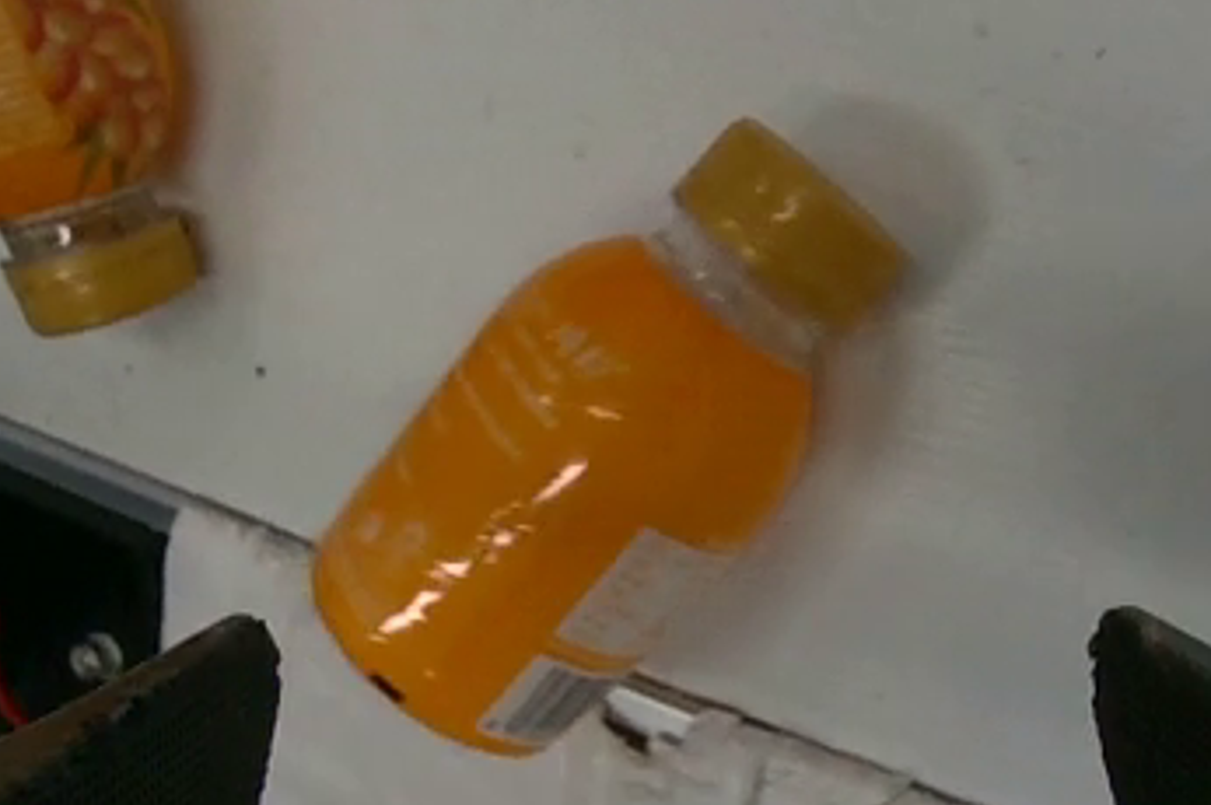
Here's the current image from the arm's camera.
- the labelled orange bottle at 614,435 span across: 5.8 cm
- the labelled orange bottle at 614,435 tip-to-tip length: 11.4 cm
